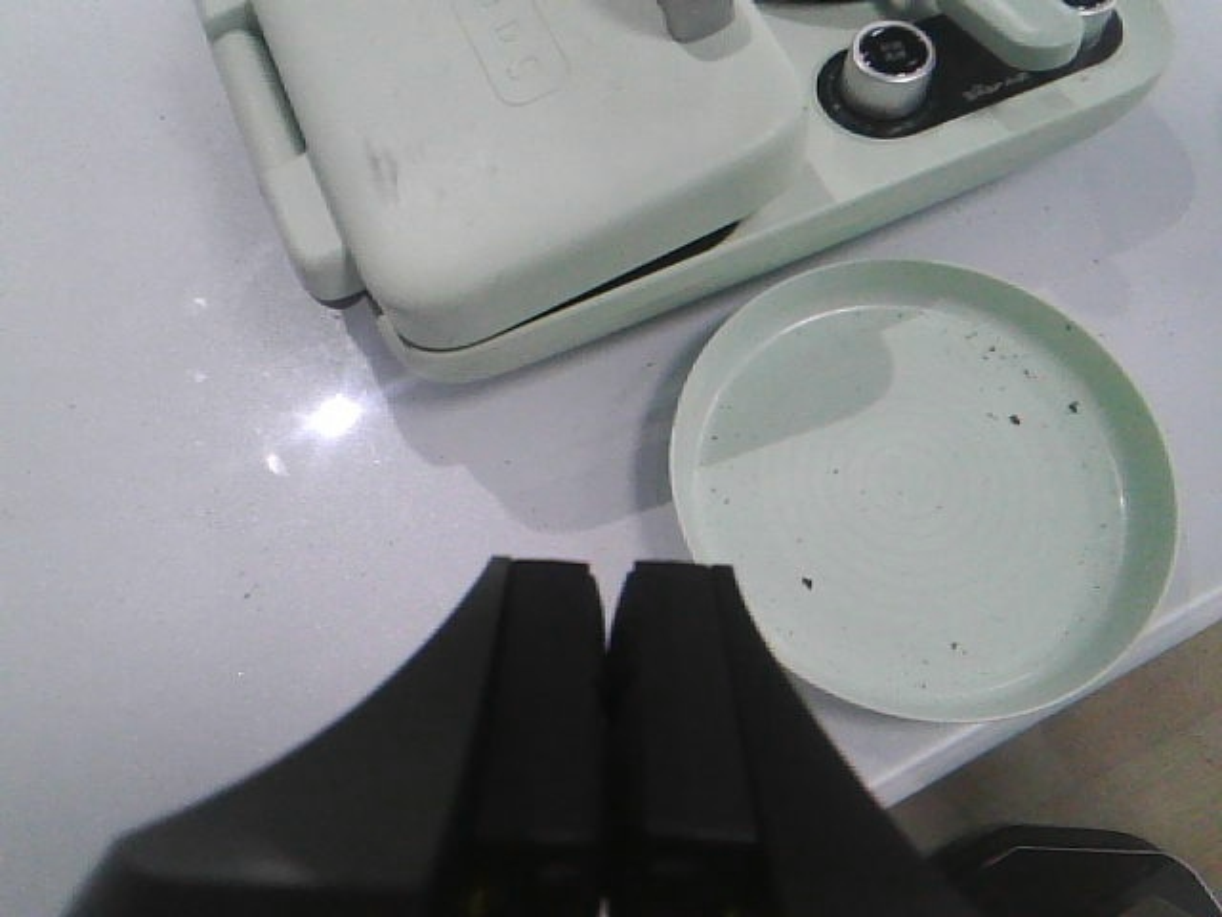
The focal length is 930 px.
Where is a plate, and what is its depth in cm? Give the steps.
Position in the image: (923, 469)
Edge pixels: (764, 292), (1092, 683)
Size in pixels = sqrt((1092 - 764)**2 + (683 - 292)**2) = 510 px
Physical size ~ 18.4 cm
Distance = focal length * physical size / size in pixels = 930 * 18.4 / 510 = 33.6 cm
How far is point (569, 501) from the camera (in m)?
0.370
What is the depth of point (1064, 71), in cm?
38.1
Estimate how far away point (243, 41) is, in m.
0.375
